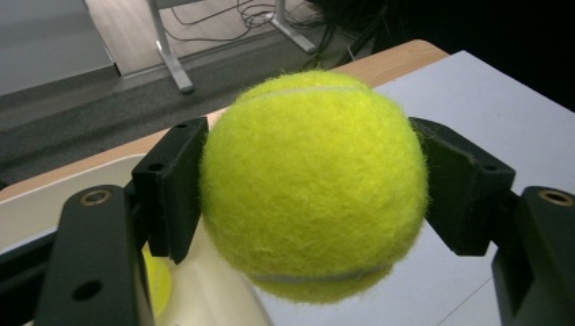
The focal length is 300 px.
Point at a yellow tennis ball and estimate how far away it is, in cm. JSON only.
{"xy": [312, 185], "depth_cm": 7.4}
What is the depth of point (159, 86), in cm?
157.9
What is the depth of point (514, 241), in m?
0.07
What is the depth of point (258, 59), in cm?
177.8
